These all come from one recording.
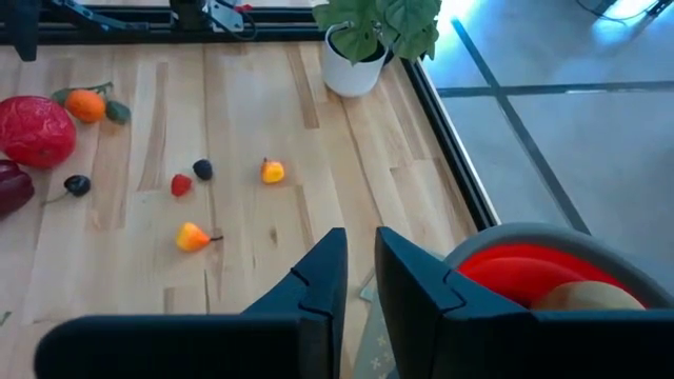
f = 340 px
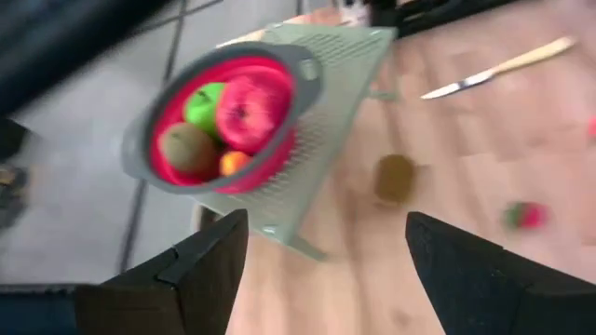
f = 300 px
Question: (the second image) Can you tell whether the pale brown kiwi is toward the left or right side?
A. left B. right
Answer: A

